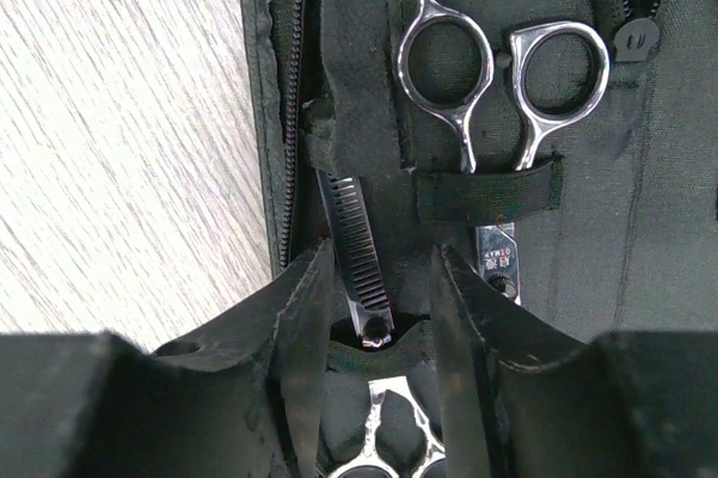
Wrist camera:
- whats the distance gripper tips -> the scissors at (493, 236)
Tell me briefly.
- 1.3 inches from the fingertips.
